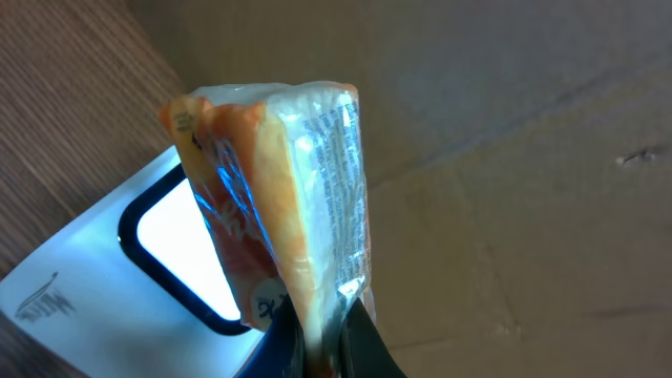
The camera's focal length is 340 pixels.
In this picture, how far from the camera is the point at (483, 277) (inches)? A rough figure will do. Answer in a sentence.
I'd estimate 9 in.
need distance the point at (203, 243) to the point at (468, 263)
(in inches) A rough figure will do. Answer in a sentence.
I'd say 7 in.
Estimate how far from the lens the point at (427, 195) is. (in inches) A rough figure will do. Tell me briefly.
Somewhere near 9 in.
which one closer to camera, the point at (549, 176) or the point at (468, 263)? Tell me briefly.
the point at (549, 176)
